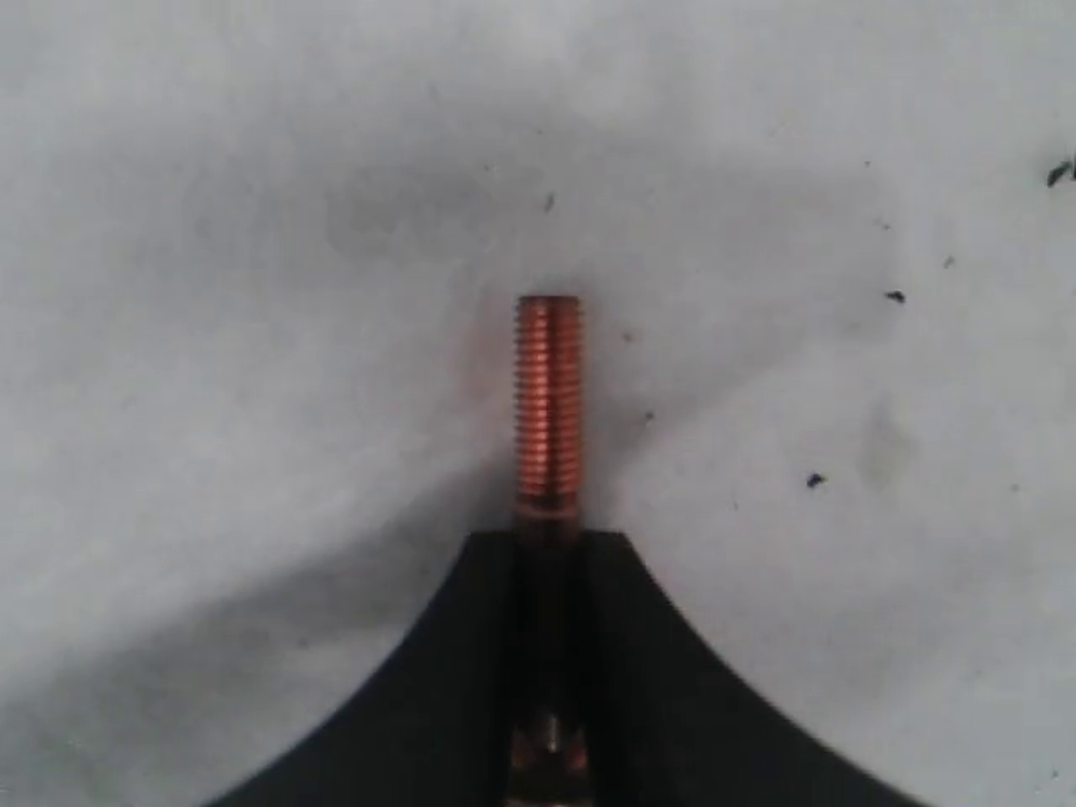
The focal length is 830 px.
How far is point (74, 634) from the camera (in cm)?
11.0
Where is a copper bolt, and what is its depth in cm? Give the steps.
Pixel: (547, 320)
Opposite edges: (549, 296), (549, 518)
Size in pixels = 518 - 296 = 222 px
Physical size ≈ 3.0 cm
Distance from the camera = focal length · physical size / size in pixels = 830 · 3.0 / 222 = 11.2 cm
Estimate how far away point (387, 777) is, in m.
0.063
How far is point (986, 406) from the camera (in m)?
0.150
